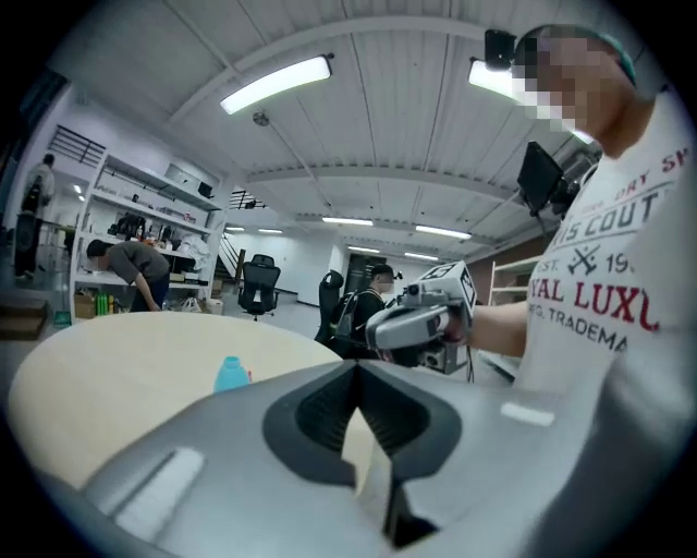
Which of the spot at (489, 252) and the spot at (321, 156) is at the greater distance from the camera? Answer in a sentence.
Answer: The spot at (489, 252) is further away.
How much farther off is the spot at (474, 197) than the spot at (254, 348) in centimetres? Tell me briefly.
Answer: About 176 cm further away.
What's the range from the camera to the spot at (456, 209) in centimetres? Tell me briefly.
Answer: Approximately 283 cm.
